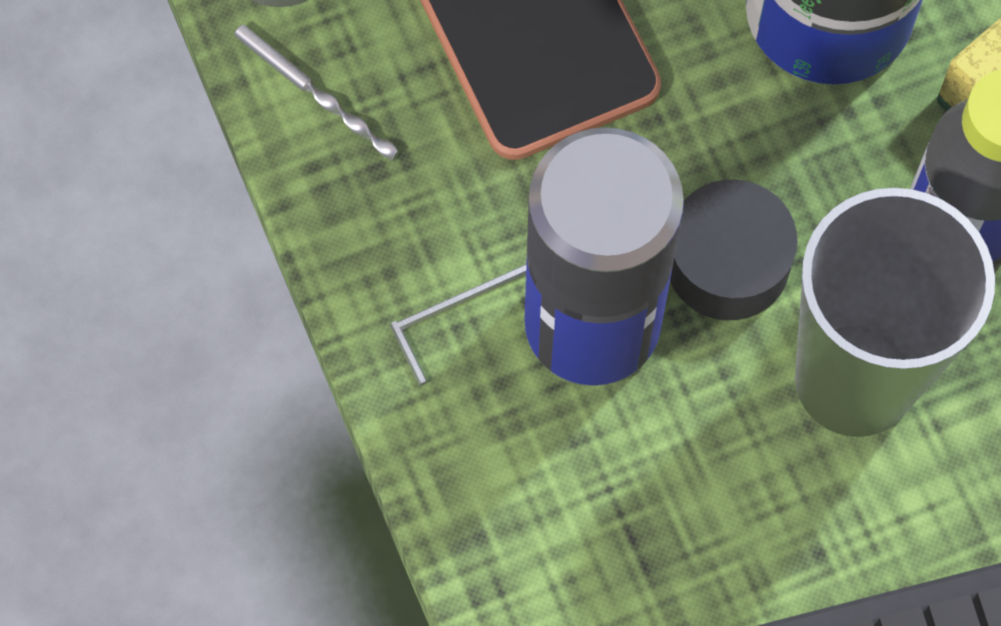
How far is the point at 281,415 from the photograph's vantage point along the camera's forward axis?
1.672 metres

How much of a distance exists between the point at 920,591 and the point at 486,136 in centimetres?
24.9

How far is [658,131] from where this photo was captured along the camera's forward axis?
102.9 centimetres

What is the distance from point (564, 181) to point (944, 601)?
0.720ft

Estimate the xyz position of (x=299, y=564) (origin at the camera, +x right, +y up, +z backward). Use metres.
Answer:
(-0.128, -0.161, -1.639)

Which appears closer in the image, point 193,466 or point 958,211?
point 958,211

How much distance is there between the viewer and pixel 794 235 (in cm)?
98.6

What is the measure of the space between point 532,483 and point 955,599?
0.164 metres

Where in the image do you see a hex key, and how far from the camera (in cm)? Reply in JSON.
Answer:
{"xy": [440, 308], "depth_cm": 99.9}

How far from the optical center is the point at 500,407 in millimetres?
989

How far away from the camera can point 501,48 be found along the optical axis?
3.385 feet

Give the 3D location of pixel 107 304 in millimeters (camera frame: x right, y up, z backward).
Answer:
(-261, 5, -1698)

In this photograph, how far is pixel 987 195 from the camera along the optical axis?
36.19 inches

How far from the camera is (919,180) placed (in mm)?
956

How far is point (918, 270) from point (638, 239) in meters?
0.128

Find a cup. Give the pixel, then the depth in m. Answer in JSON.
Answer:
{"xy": [886, 306], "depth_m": 0.975}

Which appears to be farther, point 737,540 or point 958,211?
point 737,540

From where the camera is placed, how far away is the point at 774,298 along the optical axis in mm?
998

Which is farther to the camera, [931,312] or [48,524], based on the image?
[48,524]
